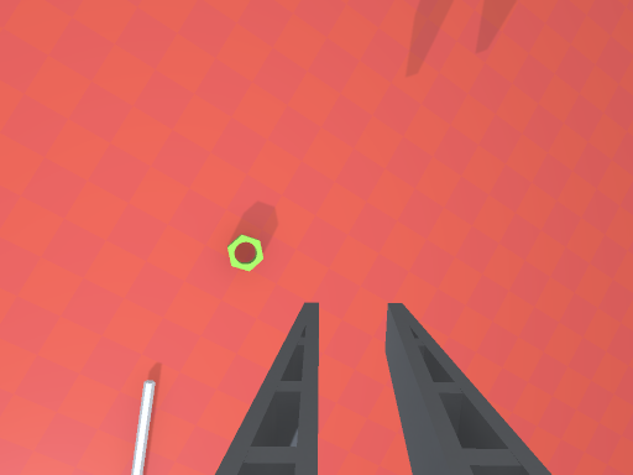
is the surface at (235, 58) nearer to camera compared to the surface at (486, 299)
Answer in JSON. Answer: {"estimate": true}
Which is further off, the nut seen at (254, 260) or the surface at (587, 188)? Answer in JSON. Answer: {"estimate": "surface at (587, 188)"}
What's the camera depth reading for the surface at (366, 29) (metres)? Answer in JSON. Answer: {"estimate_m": 0.185}
Say the depth of the surface at (383, 139). Measure in metres. Answer in JSON. Answer: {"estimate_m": 0.190}
From the camera's point of view, which is nearer: the surface at (250, 11) or the surface at (543, 62)? Answer in JSON. Answer: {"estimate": "surface at (250, 11)"}
How far apart are the surface at (235, 58) and the nut seen at (254, 260) in real space, point to point (metres)? Answer in JSON. Answer: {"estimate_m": 0.080}
